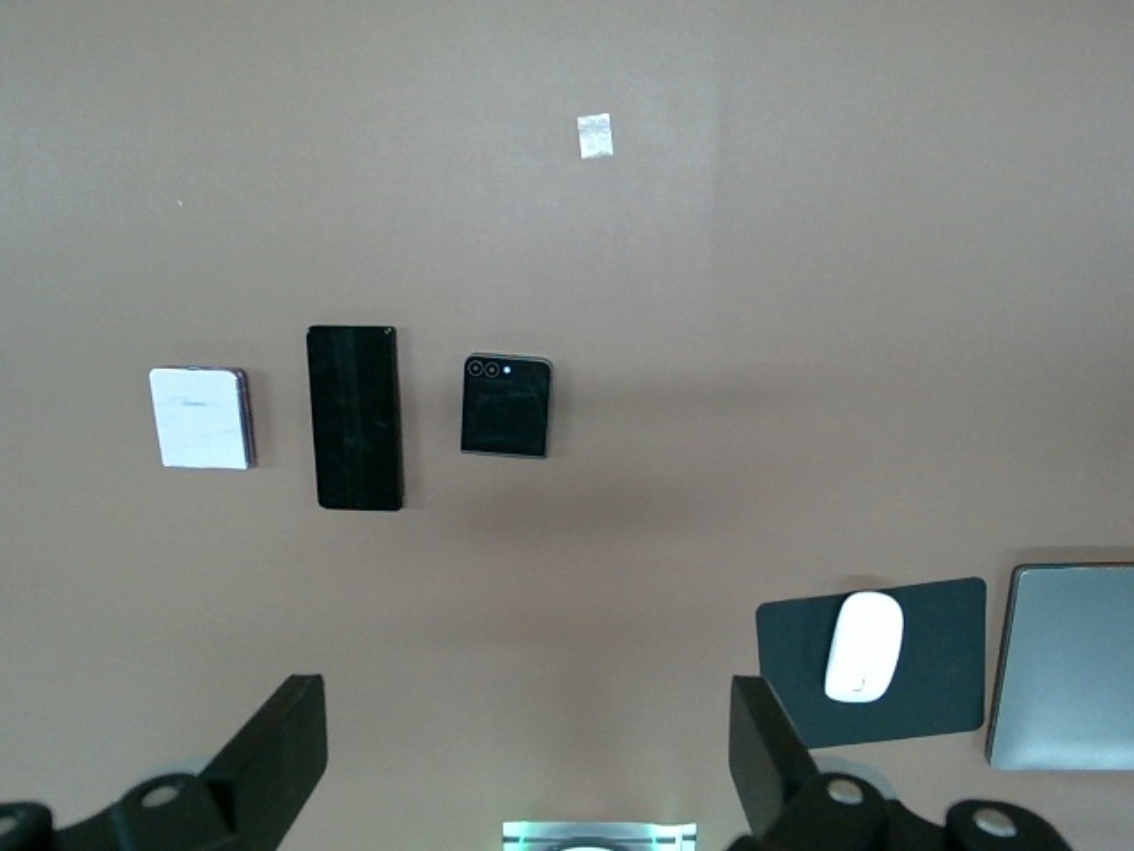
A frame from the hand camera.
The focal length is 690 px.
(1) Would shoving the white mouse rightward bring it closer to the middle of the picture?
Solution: no
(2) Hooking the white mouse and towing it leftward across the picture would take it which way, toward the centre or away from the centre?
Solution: toward the centre
